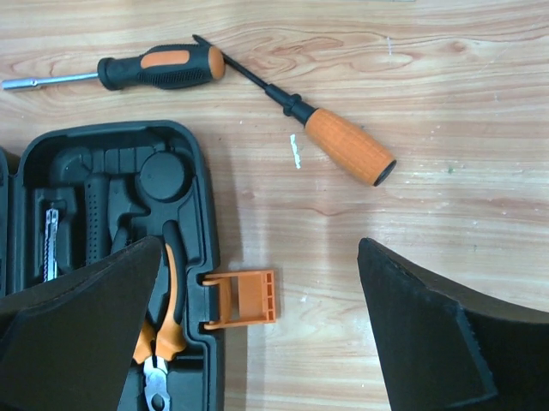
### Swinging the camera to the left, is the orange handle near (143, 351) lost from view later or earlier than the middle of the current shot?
Later

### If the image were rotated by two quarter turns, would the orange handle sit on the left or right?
Right

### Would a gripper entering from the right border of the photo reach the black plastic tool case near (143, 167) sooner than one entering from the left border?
No

